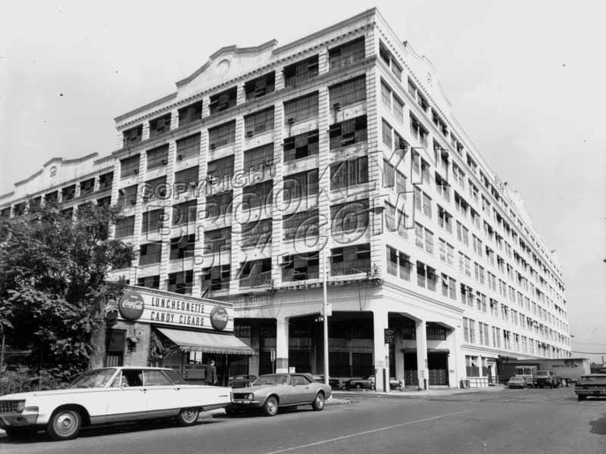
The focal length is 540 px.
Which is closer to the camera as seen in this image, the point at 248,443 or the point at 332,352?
the point at 248,443

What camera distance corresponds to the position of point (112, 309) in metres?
23.4

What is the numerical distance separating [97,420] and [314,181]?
3077 cm

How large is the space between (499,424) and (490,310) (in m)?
55.4

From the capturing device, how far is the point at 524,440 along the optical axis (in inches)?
488

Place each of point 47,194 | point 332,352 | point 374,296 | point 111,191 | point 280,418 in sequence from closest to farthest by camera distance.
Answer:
point 280,418
point 374,296
point 332,352
point 111,191
point 47,194

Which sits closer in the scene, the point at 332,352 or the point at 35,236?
the point at 35,236

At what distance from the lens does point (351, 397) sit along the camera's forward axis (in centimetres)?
3045

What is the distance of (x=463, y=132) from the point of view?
63.1m

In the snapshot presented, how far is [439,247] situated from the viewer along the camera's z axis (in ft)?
166

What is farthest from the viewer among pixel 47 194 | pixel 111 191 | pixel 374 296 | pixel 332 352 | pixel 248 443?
pixel 47 194

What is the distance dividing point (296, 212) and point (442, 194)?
1818 centimetres

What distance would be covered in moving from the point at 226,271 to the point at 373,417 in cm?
3055

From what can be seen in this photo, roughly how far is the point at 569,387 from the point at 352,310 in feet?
103

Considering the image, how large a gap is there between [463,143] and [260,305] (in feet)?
110

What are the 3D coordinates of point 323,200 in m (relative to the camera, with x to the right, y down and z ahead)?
(1.52, -2.03, 40.94)

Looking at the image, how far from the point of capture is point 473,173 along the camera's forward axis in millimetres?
65625

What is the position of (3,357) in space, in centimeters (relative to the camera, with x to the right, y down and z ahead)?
(-1045, 456, 1891)

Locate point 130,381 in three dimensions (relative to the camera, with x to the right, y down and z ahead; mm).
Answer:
(-4545, 4085, 14297)

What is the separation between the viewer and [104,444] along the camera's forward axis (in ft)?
38.1

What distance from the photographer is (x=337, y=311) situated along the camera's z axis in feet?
129

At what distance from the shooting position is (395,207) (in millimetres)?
40625

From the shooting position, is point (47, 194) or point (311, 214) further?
point (47, 194)
